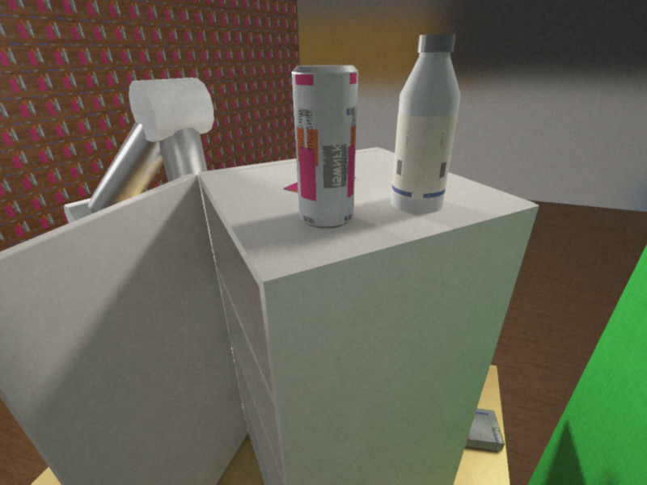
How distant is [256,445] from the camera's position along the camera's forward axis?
715mm

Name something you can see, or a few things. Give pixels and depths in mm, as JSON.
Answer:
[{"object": "bottle", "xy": [426, 128], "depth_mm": 307}, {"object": "can", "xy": [325, 142], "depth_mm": 278}]

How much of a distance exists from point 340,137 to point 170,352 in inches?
15.26

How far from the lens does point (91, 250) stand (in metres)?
0.350

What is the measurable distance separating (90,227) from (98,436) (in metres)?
0.244

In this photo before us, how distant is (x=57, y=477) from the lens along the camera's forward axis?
36.7 centimetres

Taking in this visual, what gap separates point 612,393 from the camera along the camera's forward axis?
708mm

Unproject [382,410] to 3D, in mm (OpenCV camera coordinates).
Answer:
(67, 192, 394)

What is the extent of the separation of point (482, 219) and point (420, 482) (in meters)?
0.451

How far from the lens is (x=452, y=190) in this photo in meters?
0.404

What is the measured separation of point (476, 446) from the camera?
71.6 cm

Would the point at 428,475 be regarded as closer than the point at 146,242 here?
No

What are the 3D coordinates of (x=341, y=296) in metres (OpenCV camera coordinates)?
(0.015, 0.045, 0.286)

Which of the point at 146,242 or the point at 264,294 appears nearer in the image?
the point at 264,294

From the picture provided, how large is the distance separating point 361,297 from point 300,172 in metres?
0.122

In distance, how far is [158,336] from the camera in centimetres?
45.5

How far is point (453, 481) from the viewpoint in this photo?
60.8cm
